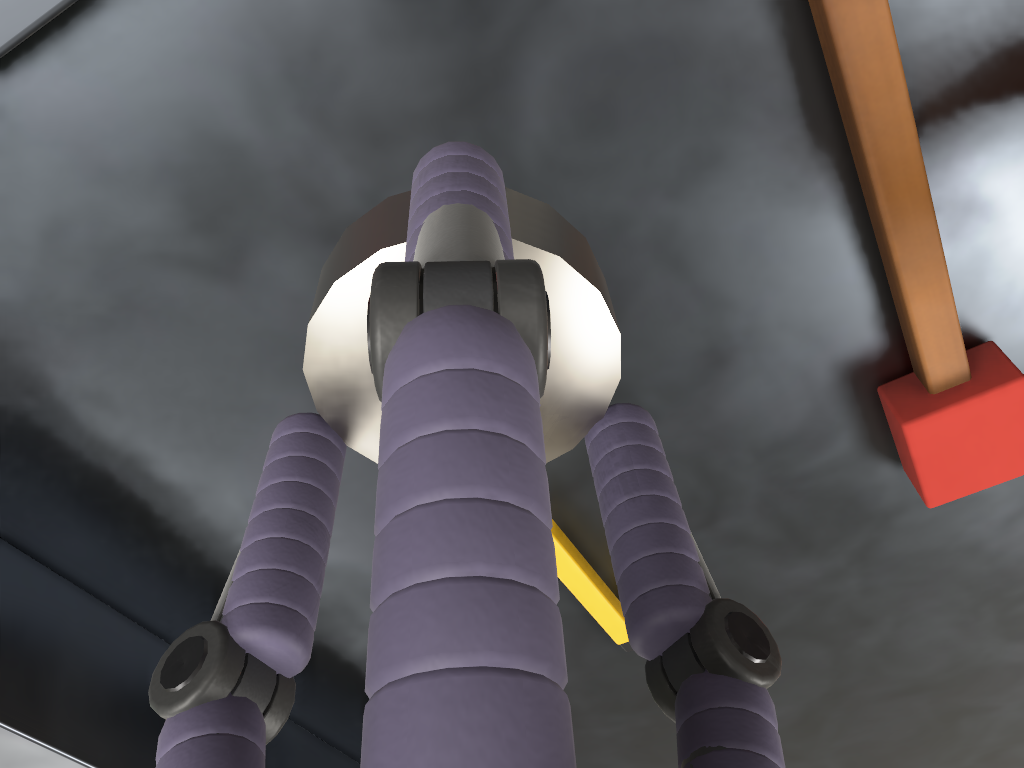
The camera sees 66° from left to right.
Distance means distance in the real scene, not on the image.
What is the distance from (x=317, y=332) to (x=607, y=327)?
4.9 cm

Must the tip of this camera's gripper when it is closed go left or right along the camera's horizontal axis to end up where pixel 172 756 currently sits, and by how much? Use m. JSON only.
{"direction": "left", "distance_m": 0.035}

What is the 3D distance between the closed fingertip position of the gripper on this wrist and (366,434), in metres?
0.022

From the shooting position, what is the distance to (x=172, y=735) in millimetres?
102

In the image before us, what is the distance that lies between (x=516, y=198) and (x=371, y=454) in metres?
0.055

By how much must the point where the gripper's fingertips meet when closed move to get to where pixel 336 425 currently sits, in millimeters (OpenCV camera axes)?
(-24, 5, 11)

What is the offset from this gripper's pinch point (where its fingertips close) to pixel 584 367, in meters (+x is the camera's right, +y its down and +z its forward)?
(0.020, -0.005, 0.003)

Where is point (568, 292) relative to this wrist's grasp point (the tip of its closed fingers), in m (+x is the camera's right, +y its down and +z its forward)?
(0.017, -0.017, -0.006)

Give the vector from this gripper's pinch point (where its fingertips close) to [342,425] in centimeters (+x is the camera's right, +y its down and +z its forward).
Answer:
(-2.3, 0.5, 1.0)

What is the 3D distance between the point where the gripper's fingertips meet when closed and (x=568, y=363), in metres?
0.019

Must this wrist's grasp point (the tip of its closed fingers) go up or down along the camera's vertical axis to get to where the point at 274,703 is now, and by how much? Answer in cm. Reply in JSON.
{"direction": "down", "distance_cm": 4.3}

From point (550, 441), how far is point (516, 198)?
45mm

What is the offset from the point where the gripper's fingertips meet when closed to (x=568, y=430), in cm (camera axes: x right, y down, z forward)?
(1.8, 0.6, 1.3)

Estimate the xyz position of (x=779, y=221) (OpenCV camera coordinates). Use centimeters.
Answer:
(10.3, -6.3, 30.3)

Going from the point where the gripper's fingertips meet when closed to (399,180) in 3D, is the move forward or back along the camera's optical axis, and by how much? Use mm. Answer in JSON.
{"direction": "forward", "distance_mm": 150}

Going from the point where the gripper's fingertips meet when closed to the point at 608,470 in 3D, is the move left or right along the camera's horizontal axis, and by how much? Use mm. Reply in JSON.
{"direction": "right", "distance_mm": 25}

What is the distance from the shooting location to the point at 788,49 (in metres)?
0.262

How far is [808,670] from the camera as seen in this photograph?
1.698ft

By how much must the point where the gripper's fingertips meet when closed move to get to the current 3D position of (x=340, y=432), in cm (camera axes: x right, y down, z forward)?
(-2.4, 0.6, 1.2)

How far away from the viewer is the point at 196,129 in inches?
10.50
